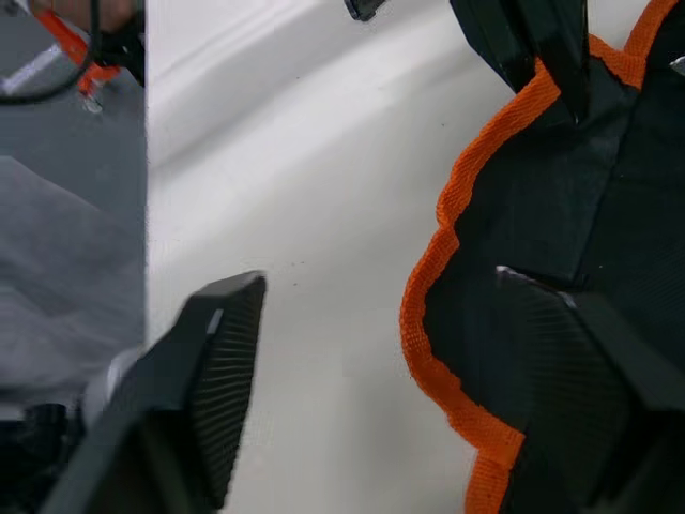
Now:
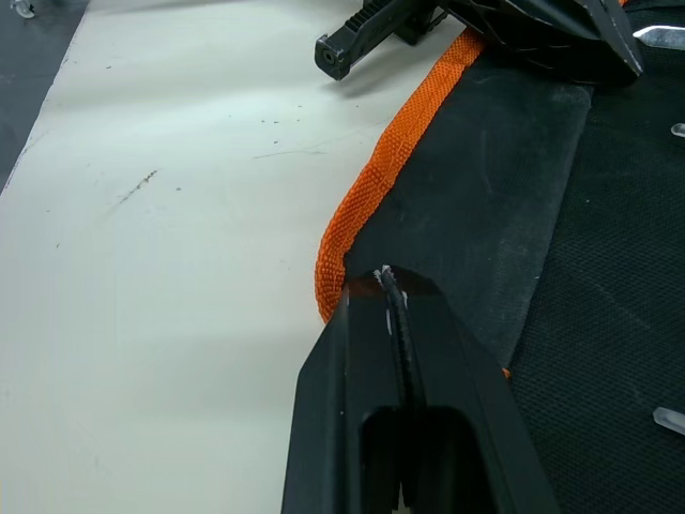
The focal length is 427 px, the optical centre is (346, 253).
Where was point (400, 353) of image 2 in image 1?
on the gripper
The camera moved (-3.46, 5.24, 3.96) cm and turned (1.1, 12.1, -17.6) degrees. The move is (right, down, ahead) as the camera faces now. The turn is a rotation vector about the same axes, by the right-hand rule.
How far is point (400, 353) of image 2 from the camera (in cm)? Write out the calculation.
Same point in image 1: it moves with the camera, so can't triangulate
Depth by eye ≈ 6.6 cm
